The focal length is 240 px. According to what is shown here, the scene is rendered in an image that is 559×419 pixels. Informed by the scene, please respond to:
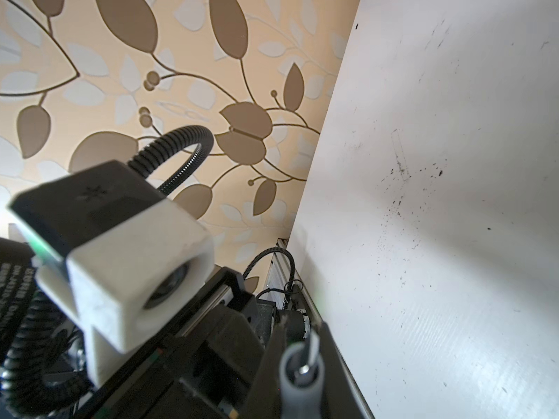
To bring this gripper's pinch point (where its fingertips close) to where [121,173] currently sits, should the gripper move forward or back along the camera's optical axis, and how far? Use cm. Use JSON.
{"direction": "back", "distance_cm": 1.9}

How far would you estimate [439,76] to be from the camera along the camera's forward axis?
27.6cm

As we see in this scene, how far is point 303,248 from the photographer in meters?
0.56

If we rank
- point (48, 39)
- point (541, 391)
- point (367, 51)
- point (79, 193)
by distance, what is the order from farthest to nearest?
point (48, 39)
point (367, 51)
point (541, 391)
point (79, 193)

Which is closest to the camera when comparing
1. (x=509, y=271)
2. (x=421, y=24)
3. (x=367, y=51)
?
(x=509, y=271)

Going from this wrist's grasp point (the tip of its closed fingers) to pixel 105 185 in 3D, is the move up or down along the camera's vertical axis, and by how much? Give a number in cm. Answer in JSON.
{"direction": "up", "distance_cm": 5.5}

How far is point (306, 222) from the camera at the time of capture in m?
0.57

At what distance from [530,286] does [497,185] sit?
8.2cm

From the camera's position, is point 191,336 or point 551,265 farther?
point 551,265

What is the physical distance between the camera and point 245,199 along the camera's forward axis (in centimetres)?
68.8

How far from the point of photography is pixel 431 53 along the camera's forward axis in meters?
0.29

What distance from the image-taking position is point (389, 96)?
363 mm

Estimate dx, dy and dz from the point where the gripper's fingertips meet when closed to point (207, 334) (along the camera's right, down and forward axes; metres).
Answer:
(-0.043, 0.010, 0.027)

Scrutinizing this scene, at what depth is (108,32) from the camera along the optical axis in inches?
20.58

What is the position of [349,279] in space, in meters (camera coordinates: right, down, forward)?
(0.114, 0.104, 0.368)

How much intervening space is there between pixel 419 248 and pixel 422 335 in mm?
85

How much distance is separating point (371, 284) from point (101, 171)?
32.5cm

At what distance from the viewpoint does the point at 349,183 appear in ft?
1.39

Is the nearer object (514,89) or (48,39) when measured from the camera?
(514,89)

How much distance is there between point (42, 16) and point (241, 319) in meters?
0.71

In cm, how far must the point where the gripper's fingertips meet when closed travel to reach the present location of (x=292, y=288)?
46.2

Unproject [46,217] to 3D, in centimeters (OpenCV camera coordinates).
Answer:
(-5.6, 0.2, 6.2)

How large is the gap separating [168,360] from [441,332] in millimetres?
237

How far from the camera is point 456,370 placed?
19.9 centimetres

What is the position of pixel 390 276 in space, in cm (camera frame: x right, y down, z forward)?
(14.3, 8.0, 29.1)

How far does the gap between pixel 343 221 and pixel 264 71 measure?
1.417 feet
